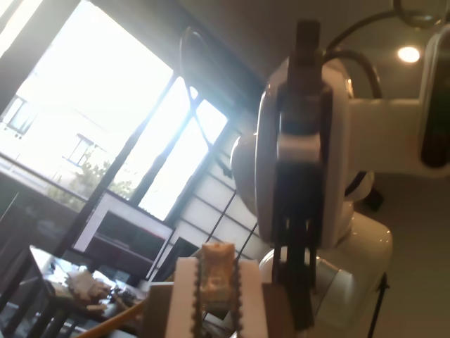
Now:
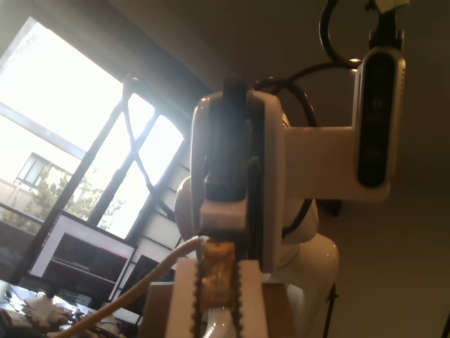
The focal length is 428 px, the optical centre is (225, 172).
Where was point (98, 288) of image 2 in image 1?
[136, 266]
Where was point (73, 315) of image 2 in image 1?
[112, 291]
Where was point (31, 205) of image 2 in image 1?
[75, 183]
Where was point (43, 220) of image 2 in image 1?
[87, 198]
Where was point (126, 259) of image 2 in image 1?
[165, 240]
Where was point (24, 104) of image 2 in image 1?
[73, 85]
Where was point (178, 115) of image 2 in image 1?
[222, 101]
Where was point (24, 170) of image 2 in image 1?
[70, 150]
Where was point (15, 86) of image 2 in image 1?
[65, 67]
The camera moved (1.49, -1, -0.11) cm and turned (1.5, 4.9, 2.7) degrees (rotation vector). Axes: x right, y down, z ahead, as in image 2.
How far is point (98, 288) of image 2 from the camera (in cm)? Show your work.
Same point in image 1: (136, 266)
Lens distortion: small
With the camera's turn undone = (136, 266) rotated by (-1.5, -4.9, -2.7) degrees = (101, 285)
Disparity in x = 101 − 98 = 3 px, too small to triangulate
Depth ≈ 225.6 cm
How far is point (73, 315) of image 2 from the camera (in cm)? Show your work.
Same point in image 1: (112, 291)
Lens distortion: small
With the camera's turn undone = (112, 291) rotated by (-1.5, -4.9, -2.7) degrees = (77, 313)
Disparity in x = 77 − 73 = 4 px, too small to triangulate
Depth ≈ 187.8 cm
